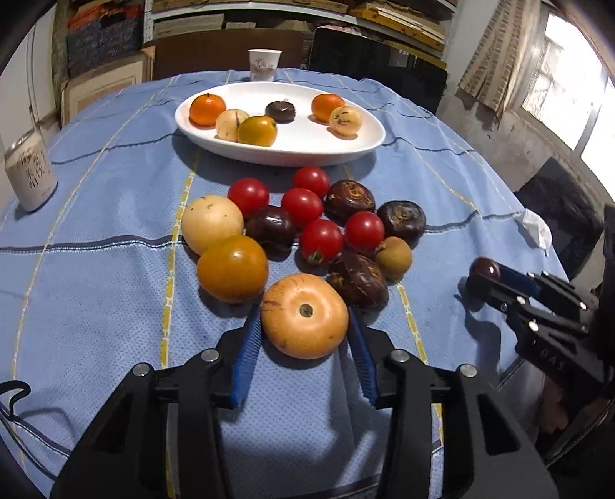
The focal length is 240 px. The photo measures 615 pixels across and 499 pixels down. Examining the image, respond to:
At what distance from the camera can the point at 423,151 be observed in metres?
0.327

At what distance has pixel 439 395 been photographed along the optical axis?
0.204ft

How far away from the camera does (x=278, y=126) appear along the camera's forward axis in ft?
0.880

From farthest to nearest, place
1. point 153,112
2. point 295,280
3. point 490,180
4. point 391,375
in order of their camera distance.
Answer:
1. point 490,180
2. point 153,112
3. point 295,280
4. point 391,375

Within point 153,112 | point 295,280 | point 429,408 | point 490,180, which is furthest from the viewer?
point 490,180

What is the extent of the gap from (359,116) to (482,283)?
9.23 inches

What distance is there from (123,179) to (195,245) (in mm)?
144

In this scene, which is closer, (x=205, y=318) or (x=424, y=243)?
(x=205, y=318)

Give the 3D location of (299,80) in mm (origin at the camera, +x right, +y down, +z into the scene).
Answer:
(-11, -436, 480)

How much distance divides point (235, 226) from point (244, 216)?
2.4 centimetres

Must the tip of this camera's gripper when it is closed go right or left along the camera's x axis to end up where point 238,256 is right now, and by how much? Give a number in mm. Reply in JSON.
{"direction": "left", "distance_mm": 32}

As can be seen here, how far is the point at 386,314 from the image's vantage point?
0.474 feet

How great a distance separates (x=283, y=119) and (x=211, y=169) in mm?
129

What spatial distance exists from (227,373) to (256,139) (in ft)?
0.622

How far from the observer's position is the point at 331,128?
286 millimetres

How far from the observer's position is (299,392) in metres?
0.108

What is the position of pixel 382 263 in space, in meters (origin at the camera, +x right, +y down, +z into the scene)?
(0.053, 0.007, 0.153)

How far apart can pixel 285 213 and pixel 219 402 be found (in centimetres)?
12.0

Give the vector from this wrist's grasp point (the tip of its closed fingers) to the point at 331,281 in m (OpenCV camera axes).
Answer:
(0.016, -0.019, 0.002)

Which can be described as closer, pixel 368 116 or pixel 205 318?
pixel 205 318

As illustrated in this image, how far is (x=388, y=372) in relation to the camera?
0.234 feet

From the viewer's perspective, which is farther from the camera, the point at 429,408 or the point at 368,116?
the point at 368,116

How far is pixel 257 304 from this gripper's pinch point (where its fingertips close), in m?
0.028

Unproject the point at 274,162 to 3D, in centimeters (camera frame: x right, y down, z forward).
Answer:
(-2.5, -7.6, 18.9)

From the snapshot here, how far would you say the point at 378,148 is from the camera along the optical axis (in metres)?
0.289

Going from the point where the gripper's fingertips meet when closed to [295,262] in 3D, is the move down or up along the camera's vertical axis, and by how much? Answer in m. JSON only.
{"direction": "up", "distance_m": 0.028}

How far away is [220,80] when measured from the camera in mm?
431
